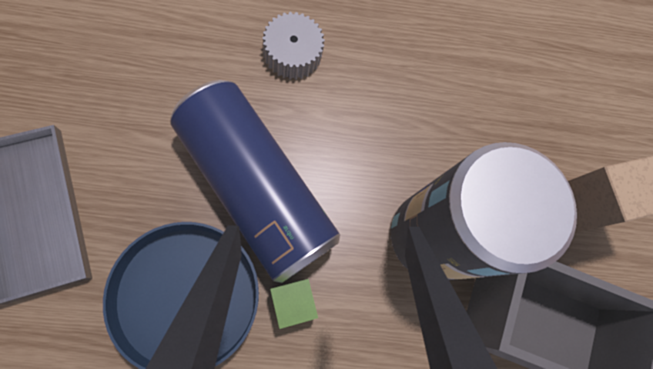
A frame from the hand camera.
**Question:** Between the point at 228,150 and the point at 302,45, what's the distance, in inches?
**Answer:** 4

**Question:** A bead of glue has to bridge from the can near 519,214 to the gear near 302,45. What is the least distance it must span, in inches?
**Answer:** 5

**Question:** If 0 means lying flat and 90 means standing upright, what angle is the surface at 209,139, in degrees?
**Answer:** 27

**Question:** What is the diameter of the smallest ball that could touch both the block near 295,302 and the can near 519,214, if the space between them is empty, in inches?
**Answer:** 3

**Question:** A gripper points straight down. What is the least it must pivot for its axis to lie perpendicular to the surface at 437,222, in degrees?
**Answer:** 90

